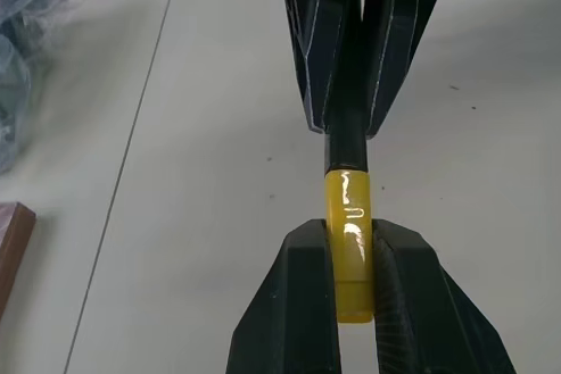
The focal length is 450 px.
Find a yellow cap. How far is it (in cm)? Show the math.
Location: (351, 249)
Endpoints: (346, 169), (354, 322)
Span in pixels = sqrt((354 - 346)^2 + (322 - 169)^2) = 153 px
True span: about 3.4 cm
Distance = focal length * true span / span in pixels = 450 * 3.4 / 153 = 10.0 cm
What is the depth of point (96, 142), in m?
0.306
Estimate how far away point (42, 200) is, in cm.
28.6
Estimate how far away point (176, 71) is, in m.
0.331
